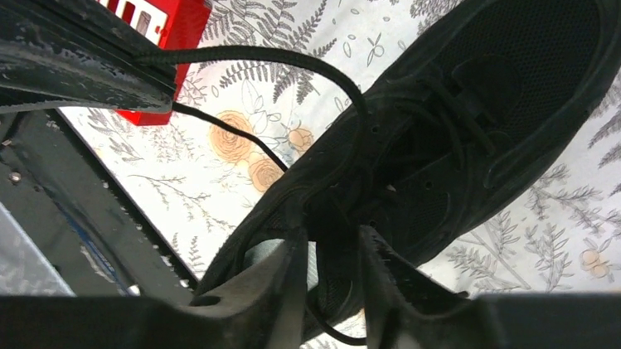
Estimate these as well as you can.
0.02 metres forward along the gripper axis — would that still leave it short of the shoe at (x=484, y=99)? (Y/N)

Y

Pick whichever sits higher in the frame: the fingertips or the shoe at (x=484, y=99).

the shoe at (x=484, y=99)

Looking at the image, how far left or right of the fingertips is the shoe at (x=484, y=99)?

right by 0.064 metres

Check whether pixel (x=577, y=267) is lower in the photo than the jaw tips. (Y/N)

Y

